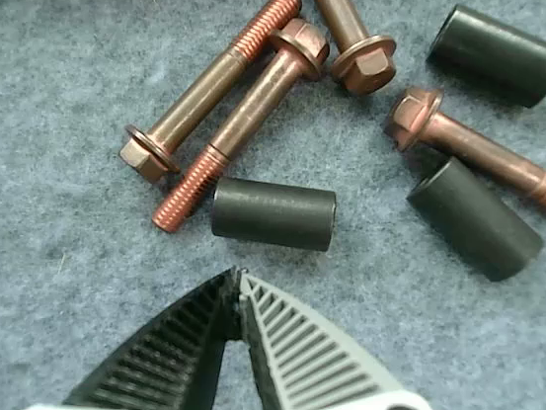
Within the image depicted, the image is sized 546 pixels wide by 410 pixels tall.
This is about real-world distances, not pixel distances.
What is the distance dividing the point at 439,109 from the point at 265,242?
68 mm

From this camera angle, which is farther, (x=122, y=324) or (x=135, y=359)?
(x=122, y=324)

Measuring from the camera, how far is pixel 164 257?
138 mm

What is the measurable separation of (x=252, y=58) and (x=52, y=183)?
7.5 centimetres

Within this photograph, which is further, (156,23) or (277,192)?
(156,23)

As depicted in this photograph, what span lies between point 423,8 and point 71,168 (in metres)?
0.12

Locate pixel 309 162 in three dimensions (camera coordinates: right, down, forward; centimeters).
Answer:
(1.1, -1.3, 13.9)

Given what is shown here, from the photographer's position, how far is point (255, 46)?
138 millimetres

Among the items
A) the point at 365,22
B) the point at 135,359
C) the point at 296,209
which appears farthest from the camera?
the point at 365,22

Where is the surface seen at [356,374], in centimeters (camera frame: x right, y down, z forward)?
(1.7, 3.4, 8.8)

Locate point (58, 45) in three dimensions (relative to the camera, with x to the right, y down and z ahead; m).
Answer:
(-0.071, -0.053, 0.149)

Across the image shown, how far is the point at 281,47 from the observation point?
0.14m

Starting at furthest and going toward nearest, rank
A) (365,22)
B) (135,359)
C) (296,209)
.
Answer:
(365,22) > (296,209) > (135,359)

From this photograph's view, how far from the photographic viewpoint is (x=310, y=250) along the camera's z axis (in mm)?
136

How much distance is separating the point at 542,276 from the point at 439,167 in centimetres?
4.5

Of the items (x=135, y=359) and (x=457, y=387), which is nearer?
(x=135, y=359)

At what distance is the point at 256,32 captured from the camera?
0.14 meters

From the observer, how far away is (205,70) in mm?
137

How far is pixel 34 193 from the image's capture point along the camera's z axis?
14.3 cm

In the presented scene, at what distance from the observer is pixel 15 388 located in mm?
133

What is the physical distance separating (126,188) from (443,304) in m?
0.10

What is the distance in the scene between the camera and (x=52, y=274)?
139 mm

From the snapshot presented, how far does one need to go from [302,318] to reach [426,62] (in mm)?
89
